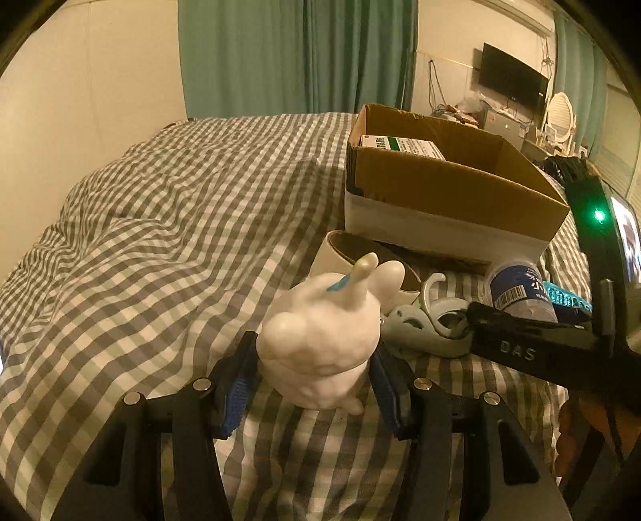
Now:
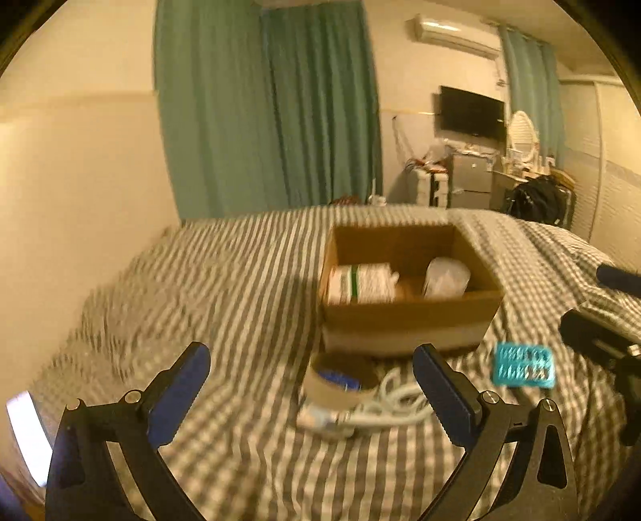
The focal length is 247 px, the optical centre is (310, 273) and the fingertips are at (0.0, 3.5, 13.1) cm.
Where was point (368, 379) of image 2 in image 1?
[408, 273]
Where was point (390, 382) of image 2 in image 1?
[432, 288]
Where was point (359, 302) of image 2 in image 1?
[405, 154]
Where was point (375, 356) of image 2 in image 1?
[410, 250]
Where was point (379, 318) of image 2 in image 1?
[427, 186]
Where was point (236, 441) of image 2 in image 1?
[192, 341]
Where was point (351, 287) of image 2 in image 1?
[390, 147]
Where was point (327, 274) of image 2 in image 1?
[358, 136]
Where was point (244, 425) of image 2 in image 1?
[209, 320]
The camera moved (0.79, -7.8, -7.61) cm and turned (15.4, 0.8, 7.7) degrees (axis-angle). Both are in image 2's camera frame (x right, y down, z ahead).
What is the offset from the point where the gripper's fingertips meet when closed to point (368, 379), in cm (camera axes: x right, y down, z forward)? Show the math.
Same point in image 1: (408, 273)
Lens distortion: too large to triangulate
Estimated depth ≈ 26.5 cm
Right of the camera ≈ 6.8 cm
Down from the camera ≈ 12.4 cm
Offset = (right, down, depth) − fingertips = (6.8, 12.4, 26.5) − (0.0, 3.5, 13.1) = (6.8, 8.9, 13.4) cm
Between the fingers? no
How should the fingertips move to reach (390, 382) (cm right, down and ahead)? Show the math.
Same point in image 1: (432, 288)
Lens distortion: significant, but it mostly cancels in the depth
Without the rotation = (432, 288) rotated by (-15.4, -0.8, -7.7) degrees = (439, 339)
Disparity in x = 439 − 390 = 49 px
Pixels from centre = 439 − 310 = 129 px
Depth = (focal length × move right − pixels from centre × move ahead) / disparity = (247 × 0.79 − 129 × (-7.61)) / 49 = (195.13 − (-981.69)) / 49 = 1176.82 / 49 = 24.0 cm
Right of the camera ≈ 8.6 cm
Down from the camera ≈ 11.8 cm
Offset = (right, down, depth) − fingertips = (8.6, 11.8, 24.0) − (0.0, 3.5, 13.1) = (8.6, 8.3, 10.9) cm
Between the fingers? no
